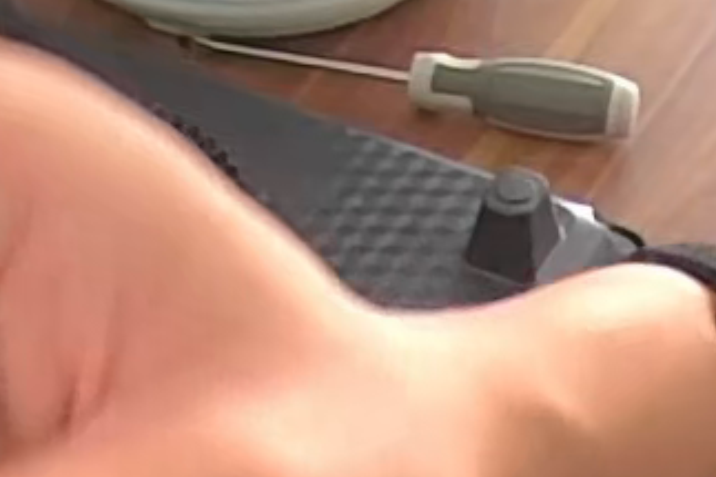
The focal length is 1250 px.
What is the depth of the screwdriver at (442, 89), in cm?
49.8
